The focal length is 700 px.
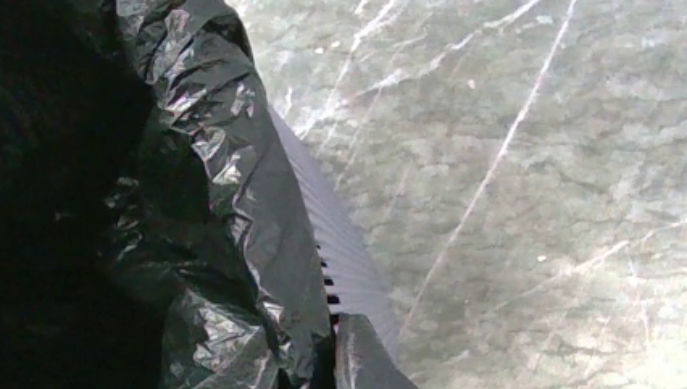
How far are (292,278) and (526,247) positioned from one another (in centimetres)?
30.4

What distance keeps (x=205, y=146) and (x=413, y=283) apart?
303 mm

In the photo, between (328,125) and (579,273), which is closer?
(579,273)

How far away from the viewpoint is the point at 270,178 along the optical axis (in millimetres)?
116

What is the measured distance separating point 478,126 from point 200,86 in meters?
0.31

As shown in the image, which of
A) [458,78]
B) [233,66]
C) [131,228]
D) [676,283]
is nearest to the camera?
[233,66]

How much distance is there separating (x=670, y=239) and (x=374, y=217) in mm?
164

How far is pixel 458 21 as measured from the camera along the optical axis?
0.42 meters

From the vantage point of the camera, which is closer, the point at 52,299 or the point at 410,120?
the point at 52,299

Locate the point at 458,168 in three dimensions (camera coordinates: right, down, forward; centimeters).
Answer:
(6.7, -1.5, 40.7)

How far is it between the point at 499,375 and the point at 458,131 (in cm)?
14.1

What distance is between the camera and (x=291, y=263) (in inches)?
4.46

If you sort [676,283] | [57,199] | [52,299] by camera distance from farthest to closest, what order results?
[676,283] → [52,299] → [57,199]

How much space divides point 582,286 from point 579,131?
0.09 meters

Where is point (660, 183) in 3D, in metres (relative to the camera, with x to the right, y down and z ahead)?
(0.175, -0.006, 0.386)

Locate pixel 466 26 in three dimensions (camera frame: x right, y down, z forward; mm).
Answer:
(72, -98, 416)

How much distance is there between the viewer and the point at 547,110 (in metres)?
0.40

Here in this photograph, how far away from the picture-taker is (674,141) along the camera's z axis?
1.269ft

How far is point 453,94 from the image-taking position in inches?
16.26

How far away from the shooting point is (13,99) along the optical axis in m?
0.20

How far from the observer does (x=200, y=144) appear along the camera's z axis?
0.11 meters

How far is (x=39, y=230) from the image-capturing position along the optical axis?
243 millimetres

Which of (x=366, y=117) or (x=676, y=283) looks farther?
(x=366, y=117)
